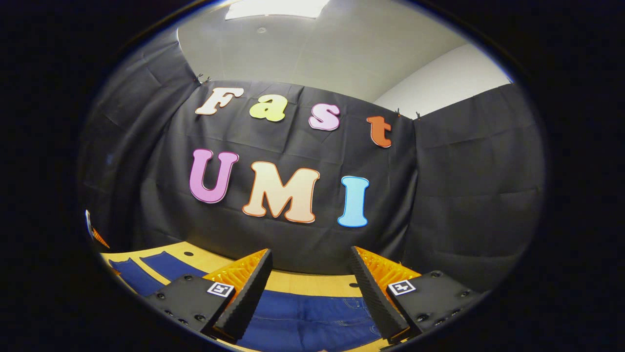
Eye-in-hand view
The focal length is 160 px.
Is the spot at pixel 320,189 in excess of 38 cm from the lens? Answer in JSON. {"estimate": true}
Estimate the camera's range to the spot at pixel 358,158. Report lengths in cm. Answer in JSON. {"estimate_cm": 84.8}
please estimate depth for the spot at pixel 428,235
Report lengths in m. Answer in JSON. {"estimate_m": 0.697}
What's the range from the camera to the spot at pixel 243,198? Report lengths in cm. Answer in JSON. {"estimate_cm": 69.2}
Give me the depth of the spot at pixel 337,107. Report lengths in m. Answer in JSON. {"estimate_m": 0.912}
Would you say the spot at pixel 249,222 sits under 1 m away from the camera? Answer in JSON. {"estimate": true}
